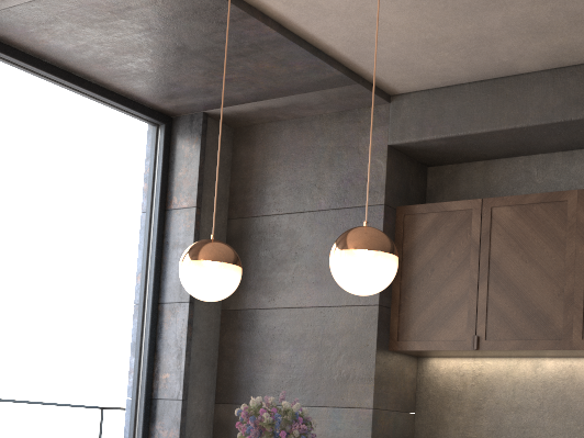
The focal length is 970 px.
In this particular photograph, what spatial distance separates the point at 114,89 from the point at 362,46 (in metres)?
1.64

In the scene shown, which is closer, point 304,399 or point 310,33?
point 310,33

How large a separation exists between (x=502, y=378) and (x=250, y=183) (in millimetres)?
2050

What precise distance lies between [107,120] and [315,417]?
217cm

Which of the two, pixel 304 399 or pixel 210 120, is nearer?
pixel 304 399

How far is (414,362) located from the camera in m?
5.87

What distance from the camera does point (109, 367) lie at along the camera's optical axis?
5849mm

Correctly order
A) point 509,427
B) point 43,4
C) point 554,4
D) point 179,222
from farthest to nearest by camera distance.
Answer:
point 179,222 → point 509,427 → point 43,4 → point 554,4

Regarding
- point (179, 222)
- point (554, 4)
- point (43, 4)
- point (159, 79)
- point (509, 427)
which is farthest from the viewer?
point (179, 222)

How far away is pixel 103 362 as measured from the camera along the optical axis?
5.82m

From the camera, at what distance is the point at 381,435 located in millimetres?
5501

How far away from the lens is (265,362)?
19.7ft

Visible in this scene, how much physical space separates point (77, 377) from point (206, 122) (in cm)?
179

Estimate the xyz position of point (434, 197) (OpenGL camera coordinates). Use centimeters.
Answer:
(89, 14, -609)

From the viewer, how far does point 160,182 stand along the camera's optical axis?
6.30 metres

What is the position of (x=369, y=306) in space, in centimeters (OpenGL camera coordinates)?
(45, -51, -562)

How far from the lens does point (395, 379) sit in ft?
18.6

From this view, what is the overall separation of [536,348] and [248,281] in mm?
1963

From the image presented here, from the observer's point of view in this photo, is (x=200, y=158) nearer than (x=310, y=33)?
No

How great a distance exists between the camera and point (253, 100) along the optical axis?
6010mm

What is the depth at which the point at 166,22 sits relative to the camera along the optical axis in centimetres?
503

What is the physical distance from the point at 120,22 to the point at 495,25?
185cm

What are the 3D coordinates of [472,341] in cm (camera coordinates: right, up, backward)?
(100, -68, -530)
